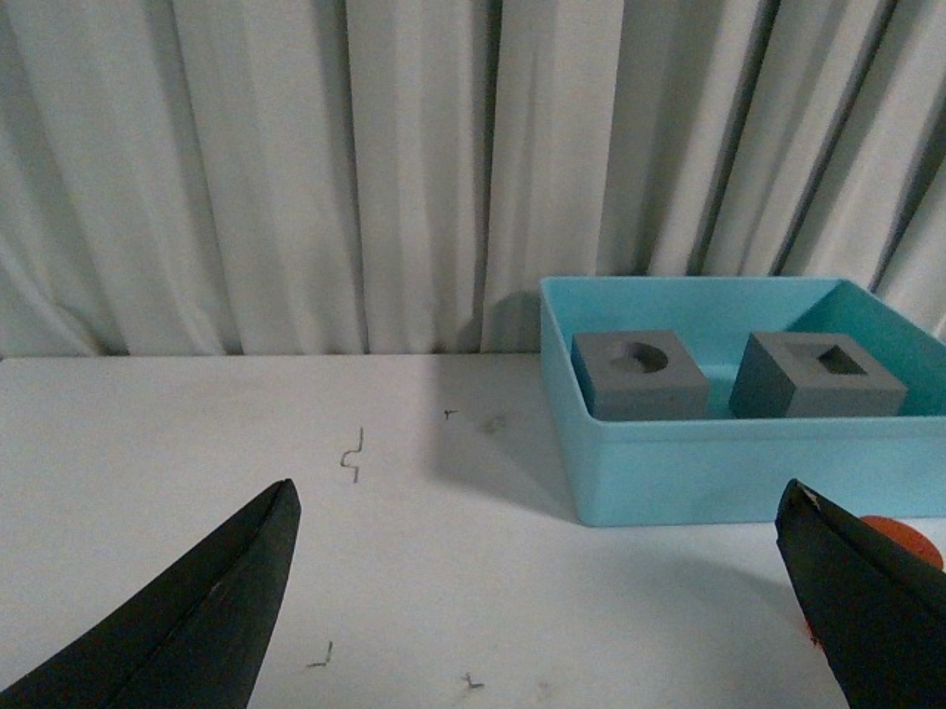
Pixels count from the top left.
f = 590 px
**Does the box at (710, 466) appear on the left or right relative to the tool tip?**
right

**How far ahead along the tool axis is the box at (710, 466) from the TCP (cm)?**
23.6 centimeters

